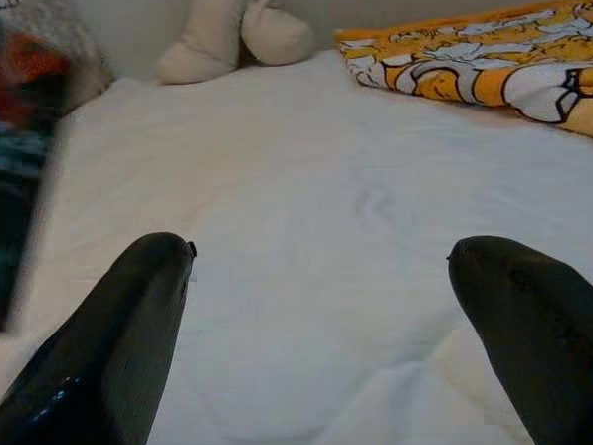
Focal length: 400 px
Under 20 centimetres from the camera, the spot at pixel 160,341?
Yes.
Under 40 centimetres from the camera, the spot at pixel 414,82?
No.
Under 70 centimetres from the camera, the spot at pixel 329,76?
No.
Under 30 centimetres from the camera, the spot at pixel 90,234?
No.
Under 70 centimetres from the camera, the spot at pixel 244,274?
Yes.
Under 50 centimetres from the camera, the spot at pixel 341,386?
Yes.
